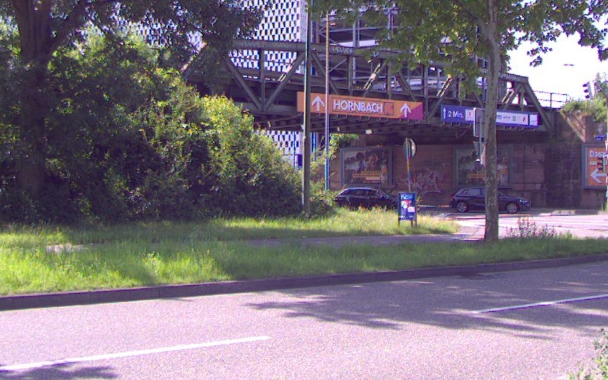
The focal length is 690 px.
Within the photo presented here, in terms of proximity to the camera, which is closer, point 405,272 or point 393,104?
point 405,272

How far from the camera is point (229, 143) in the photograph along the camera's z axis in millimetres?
26046

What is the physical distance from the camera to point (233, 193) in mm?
24004

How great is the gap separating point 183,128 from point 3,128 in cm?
698

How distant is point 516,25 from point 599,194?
99.4 feet

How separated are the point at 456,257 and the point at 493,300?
4.11 meters

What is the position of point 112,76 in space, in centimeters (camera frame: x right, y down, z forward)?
(-569, -323, 1994)

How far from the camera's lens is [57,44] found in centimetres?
2178

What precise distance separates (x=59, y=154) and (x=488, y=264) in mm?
14704

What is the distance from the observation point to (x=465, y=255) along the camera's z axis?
13686 mm

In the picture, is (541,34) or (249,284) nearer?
(249,284)

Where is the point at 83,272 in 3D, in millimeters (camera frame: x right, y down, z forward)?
(-3121, 1120, 9593)

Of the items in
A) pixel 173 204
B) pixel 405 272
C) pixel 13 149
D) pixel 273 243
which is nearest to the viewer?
pixel 405 272

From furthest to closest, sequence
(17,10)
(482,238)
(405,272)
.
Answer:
(17,10), (482,238), (405,272)

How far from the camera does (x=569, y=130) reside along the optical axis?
48.6 metres

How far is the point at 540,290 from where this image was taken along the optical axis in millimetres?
10396

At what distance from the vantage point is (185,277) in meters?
10.2

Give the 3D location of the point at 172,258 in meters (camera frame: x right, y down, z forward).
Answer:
(-2.07, 1.03, 10.71)

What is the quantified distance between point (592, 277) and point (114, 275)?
7876mm

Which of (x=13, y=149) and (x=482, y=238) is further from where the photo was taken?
(x=13, y=149)

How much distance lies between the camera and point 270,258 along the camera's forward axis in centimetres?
1170

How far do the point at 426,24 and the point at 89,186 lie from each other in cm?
1122

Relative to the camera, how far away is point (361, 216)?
23.6 m
